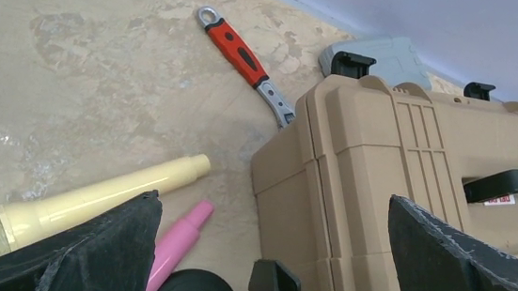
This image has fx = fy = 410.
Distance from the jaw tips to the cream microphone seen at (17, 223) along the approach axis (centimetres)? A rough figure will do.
9 cm
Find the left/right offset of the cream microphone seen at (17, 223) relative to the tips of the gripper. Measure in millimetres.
left: 229 mm
